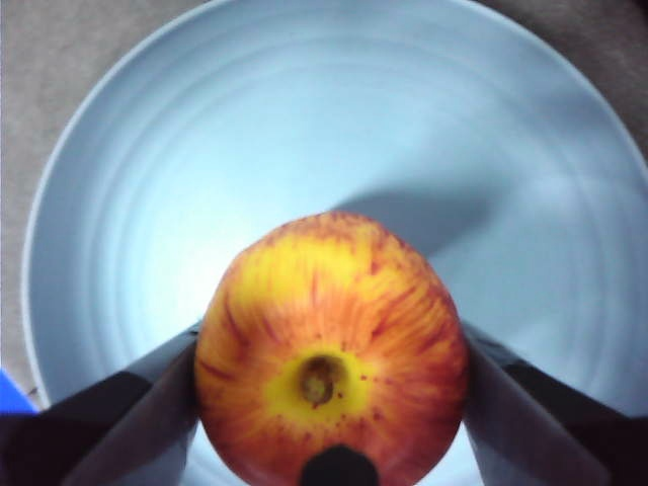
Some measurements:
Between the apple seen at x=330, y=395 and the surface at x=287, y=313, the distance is 2.0 centimetres.
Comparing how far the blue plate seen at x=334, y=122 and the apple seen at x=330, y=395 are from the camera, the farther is the blue plate.
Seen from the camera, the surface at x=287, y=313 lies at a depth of 9.0 centimetres.
